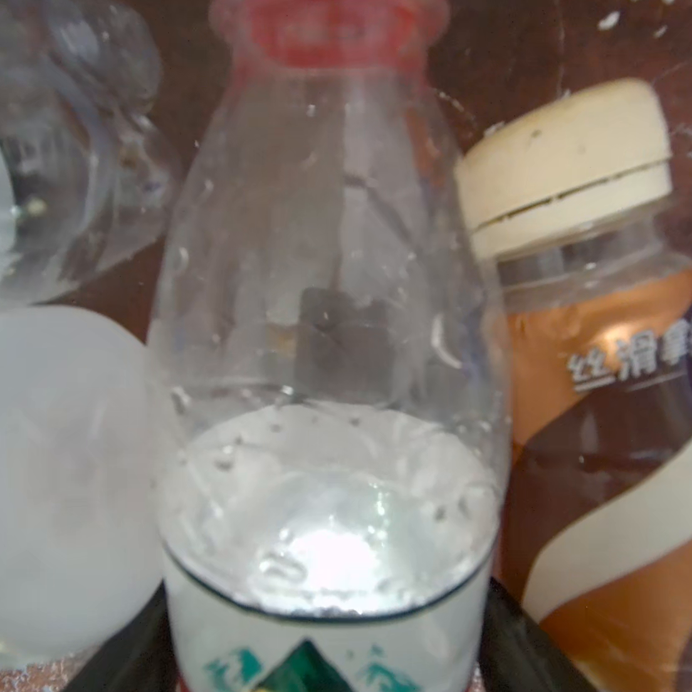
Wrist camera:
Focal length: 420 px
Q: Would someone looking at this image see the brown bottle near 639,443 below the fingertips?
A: no
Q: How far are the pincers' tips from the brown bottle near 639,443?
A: around 2.7 inches
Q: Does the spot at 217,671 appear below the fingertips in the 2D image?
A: yes
